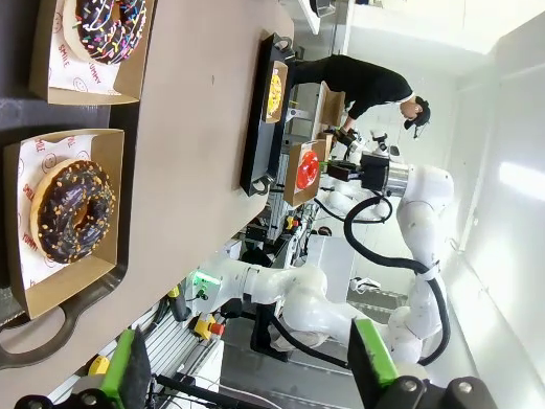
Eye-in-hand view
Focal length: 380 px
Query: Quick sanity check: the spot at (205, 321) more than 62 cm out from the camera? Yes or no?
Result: Yes
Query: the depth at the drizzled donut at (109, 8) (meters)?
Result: 0.252 m
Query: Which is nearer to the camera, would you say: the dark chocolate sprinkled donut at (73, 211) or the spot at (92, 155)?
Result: The dark chocolate sprinkled donut at (73, 211)
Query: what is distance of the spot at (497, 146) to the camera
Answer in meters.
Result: 3.442 m
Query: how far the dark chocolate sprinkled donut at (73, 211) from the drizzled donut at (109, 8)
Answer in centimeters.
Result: 16.7 cm
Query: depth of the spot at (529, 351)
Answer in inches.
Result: 82.2 in
